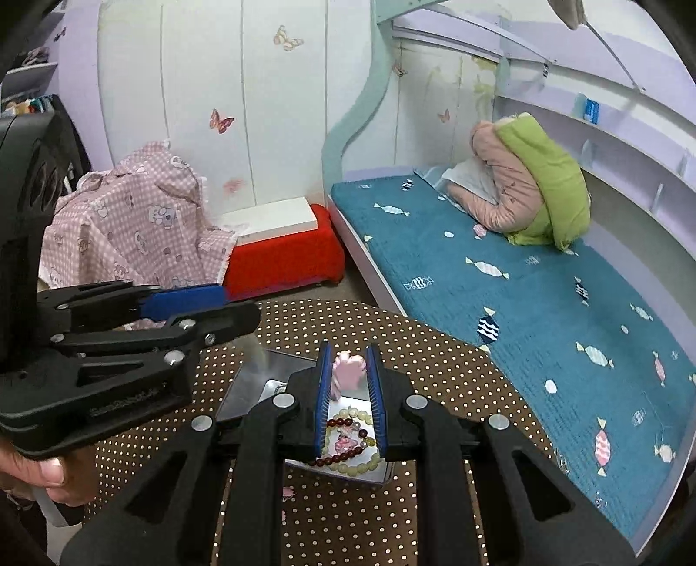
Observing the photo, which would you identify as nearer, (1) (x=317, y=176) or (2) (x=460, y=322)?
(2) (x=460, y=322)

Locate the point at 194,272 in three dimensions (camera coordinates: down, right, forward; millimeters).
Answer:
(-44, -638, 990)

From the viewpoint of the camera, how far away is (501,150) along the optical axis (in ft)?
3.02

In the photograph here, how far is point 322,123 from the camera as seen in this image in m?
1.18

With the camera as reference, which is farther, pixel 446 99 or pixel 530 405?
pixel 446 99

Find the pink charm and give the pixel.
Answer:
(347,373)

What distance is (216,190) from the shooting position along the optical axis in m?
1.23

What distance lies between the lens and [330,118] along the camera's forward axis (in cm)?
117.6

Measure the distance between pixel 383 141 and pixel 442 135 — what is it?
399mm

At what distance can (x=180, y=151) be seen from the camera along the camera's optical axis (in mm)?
1025

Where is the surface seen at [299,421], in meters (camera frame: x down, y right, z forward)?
(0.039, -0.014, 0.068)

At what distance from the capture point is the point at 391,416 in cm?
6.9

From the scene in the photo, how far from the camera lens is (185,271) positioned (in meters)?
0.95

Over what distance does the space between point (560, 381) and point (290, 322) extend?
0.70 metres

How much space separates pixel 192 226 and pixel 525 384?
1.29 metres

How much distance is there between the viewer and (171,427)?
22.3cm

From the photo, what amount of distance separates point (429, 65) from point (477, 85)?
1.256 feet

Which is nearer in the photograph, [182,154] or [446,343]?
[446,343]
